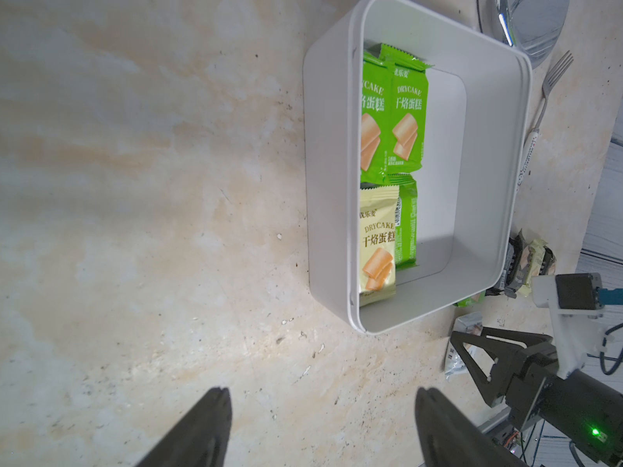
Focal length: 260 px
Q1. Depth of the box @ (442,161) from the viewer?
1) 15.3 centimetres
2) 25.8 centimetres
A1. 2) 25.8 centimetres

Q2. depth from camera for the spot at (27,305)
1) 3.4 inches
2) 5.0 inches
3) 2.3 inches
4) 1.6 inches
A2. 2) 5.0 inches

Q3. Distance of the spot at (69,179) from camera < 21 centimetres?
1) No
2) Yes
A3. 2) Yes

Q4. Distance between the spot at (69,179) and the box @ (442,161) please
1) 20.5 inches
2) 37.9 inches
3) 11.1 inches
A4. 3) 11.1 inches

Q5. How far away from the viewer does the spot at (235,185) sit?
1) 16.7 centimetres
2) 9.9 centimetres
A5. 1) 16.7 centimetres

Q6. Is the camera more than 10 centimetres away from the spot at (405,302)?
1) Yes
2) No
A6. 1) Yes

